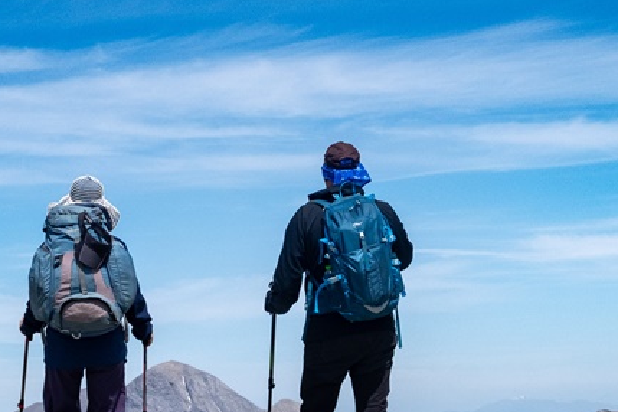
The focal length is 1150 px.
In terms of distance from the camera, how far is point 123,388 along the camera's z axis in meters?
14.3

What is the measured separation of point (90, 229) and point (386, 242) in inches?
143

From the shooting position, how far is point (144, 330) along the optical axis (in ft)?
48.0

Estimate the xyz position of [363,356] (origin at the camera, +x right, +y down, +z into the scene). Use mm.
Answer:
(666, 1842, 14043)

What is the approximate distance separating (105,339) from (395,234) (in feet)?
12.6

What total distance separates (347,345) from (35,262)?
3985mm

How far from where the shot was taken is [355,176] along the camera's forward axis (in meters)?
14.3

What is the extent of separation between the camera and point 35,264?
13987mm

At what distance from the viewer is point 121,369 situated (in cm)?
1424

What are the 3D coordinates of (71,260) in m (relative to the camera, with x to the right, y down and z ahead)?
(-2.90, 0.66, 13.80)

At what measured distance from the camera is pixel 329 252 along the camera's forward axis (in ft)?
45.3

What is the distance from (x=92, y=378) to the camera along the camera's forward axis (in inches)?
555

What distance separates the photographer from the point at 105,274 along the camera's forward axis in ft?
45.5

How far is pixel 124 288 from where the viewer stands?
13911 millimetres

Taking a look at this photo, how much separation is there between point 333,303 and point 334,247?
0.67 metres

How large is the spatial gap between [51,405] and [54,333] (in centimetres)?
97

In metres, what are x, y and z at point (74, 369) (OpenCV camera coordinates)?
(-2.90, 2.02, 13.94)

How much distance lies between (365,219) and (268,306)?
5.42ft
